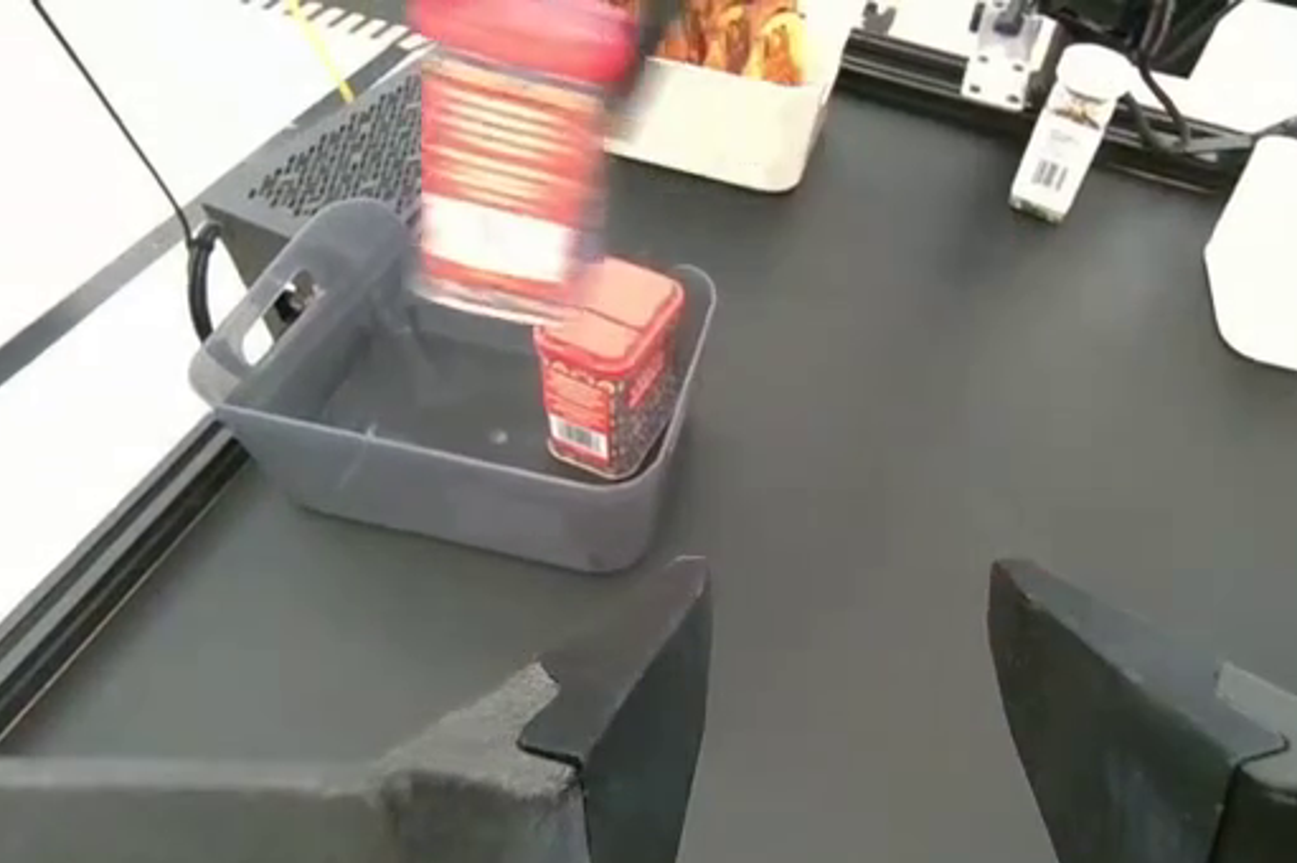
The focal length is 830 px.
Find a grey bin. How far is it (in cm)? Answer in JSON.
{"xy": [387, 417], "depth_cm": 42.1}
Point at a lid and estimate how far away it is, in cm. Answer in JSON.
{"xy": [1097, 72], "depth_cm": 52.6}
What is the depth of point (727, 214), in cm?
55.5
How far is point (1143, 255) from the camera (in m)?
0.585
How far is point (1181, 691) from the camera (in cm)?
6.8
